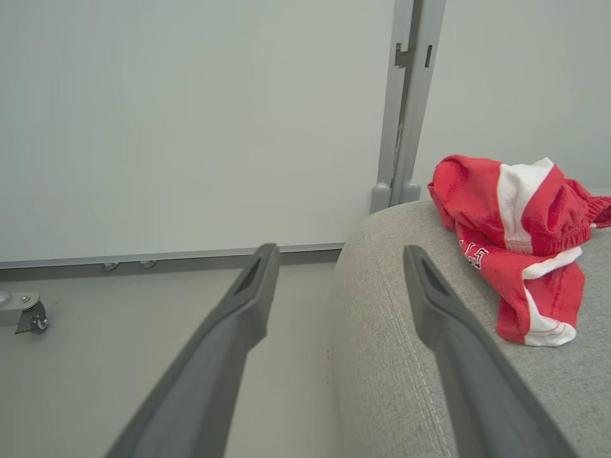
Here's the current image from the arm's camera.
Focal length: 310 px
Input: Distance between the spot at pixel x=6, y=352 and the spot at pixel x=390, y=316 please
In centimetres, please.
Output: 84.6 centimetres
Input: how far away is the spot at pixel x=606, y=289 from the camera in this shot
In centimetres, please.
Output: 23.5 centimetres
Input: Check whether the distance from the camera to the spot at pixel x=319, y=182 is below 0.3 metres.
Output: no
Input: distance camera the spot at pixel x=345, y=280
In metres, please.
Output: 0.388 metres
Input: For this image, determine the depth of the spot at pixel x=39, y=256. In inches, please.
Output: 31.4 inches
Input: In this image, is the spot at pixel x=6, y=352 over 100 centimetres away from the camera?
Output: no
